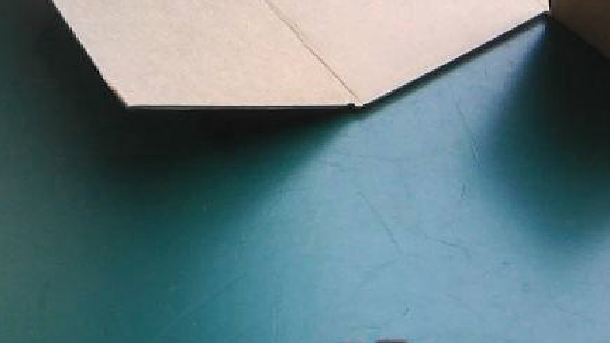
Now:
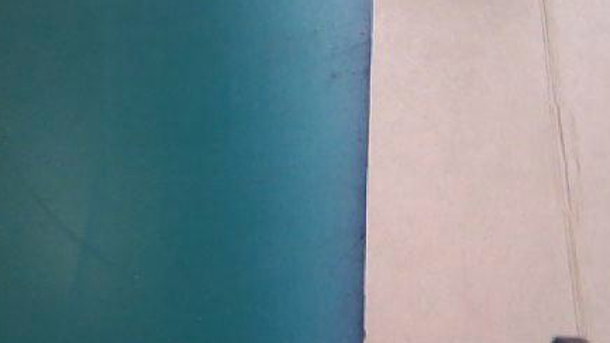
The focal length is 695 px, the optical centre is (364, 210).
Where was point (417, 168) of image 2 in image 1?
[340, 22]
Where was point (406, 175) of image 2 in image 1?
[326, 29]
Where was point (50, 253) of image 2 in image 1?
out of view
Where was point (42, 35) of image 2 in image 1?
out of view
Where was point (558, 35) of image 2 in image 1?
out of view
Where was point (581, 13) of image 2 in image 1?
out of view
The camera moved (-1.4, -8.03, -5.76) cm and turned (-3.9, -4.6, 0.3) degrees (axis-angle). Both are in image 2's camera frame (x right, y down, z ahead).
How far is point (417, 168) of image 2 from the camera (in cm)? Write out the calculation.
In image 1: (340, 22)
Lens distortion: small
Corrected for the turn = (340, 22) rotated by (3.9, 4.6, -0.3) degrees = (395, -30)
Disparity in y = -30 - 168 = -198 px
Pixels from centre = -30 - 210 = -240 px
Depth = (focal length * move down - pixels from centre * move ahead) / disparity = (695 * (-8.03) - (-240) * (-5.76)) / (-198) = (-5580.85 - 1382.4) / (-198) = -6963.25 / (-198) = 35.2 cm
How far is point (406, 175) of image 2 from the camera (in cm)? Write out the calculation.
In image 1: (326, 29)
Lens distortion: small
Corrected for the turn = (326, 29) rotated by (3.9, 4.6, -0.3) degrees = (381, -22)
Disparity in y = -22 - 175 = -197 px
Pixels from centre = -22 - 210 = -232 px
Depth = (focal length * move down - pixels from centre * move ahead) / disparity = (695 * (-8.03) - (-232) * (-5.76)) / (-197) = (-5580.85 - 1336.32) / (-197) = -6917.17 / (-197) = 35.1 cm
